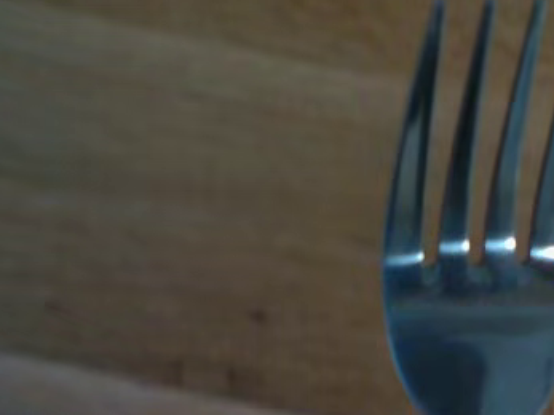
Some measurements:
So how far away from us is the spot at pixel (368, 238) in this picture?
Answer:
27.3 cm
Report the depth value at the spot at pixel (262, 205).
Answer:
27.4 cm
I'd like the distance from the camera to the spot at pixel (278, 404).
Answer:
26.6 cm
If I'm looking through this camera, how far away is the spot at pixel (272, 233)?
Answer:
27.3 cm
